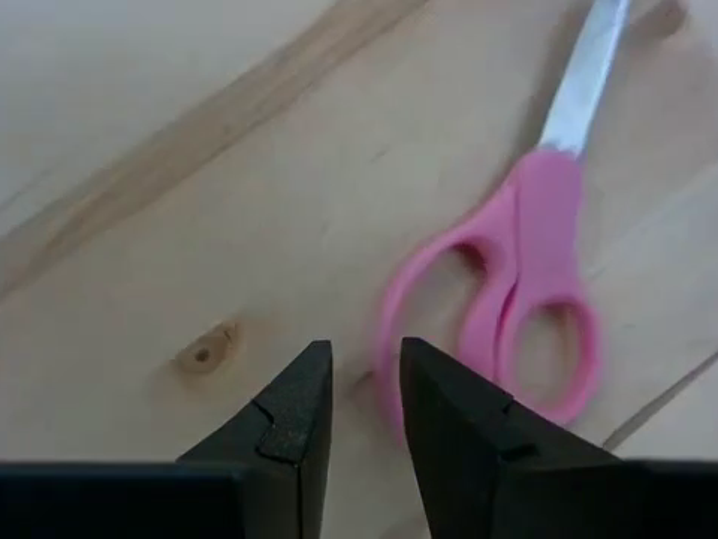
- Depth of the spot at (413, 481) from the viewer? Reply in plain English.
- The spot at (413, 481) is at a depth of 4.6 inches.
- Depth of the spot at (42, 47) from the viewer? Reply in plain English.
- The spot at (42, 47) is at a depth of 4.0 inches.
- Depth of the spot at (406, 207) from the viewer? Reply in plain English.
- The spot at (406, 207) is at a depth of 4.7 inches.
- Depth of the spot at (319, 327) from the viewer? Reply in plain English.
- The spot at (319, 327) is at a depth of 4.5 inches.
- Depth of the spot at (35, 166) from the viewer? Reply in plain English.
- The spot at (35, 166) is at a depth of 4.0 inches.
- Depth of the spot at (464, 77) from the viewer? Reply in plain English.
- The spot at (464, 77) is at a depth of 4.9 inches.
